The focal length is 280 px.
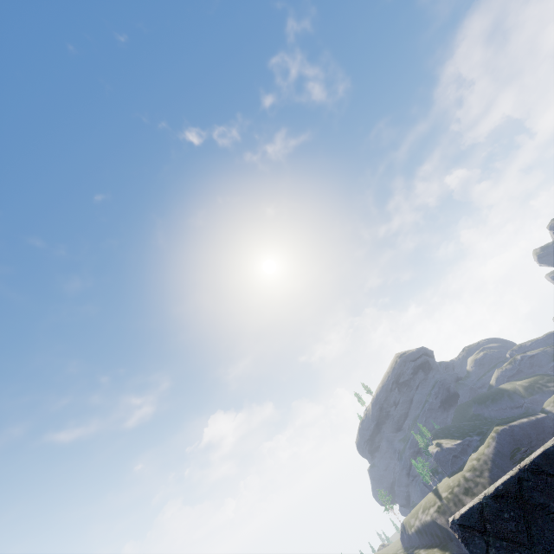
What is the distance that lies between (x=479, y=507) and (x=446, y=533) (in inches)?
4526

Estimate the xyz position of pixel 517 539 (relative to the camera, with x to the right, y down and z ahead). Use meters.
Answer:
(1.82, 1.99, 2.09)

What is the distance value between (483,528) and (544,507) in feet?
1.53

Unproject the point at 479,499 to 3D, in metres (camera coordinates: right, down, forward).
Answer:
(1.67, 1.83, 2.28)

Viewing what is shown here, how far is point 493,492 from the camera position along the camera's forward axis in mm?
2244

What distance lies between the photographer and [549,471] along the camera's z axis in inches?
84.2

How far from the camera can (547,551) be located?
6.58 feet

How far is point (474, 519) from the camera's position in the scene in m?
2.23

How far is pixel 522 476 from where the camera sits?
7.20 ft

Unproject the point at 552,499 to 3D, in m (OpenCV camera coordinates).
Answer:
(2.07, 1.67, 2.08)

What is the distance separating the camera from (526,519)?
211 centimetres

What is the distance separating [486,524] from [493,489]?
0.85 ft

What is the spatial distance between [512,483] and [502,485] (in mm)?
76

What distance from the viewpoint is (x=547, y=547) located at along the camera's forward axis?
201 cm

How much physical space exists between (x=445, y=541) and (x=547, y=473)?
117 meters

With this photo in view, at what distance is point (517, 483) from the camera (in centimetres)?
220

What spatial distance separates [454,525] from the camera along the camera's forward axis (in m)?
2.28
